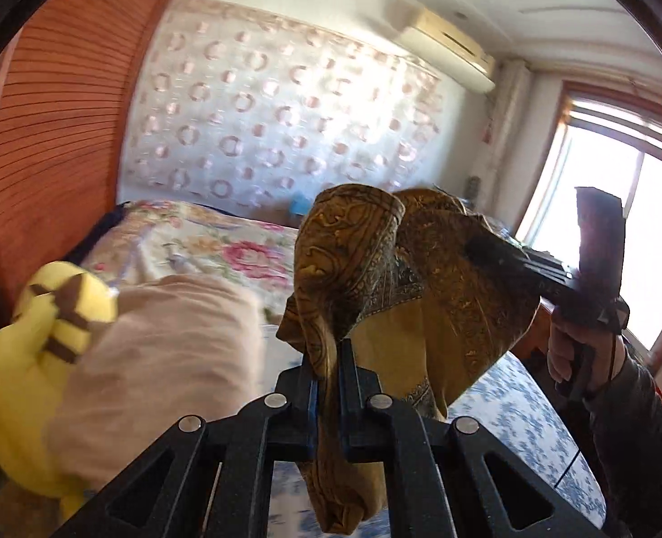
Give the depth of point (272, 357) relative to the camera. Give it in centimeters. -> 30.4 centimeters
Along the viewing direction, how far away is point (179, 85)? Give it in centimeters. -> 131.0 centimeters
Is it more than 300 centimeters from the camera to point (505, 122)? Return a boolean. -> false
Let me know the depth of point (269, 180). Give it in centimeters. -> 184.4 centimeters
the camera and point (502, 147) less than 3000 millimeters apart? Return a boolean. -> true
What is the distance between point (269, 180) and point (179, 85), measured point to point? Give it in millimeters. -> 957 millimeters
